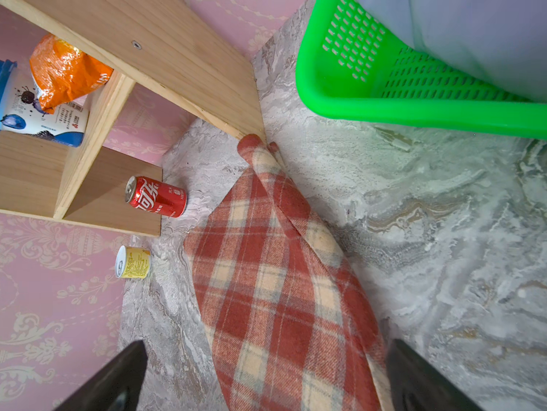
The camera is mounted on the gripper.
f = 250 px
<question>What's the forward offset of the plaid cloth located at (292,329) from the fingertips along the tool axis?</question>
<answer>It's 13.5 centimetres.</answer>
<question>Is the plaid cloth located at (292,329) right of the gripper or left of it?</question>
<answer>Right, I think.</answer>
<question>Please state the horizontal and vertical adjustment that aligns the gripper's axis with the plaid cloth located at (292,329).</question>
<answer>It's 3.3 centimetres right and 14.7 centimetres down.</answer>
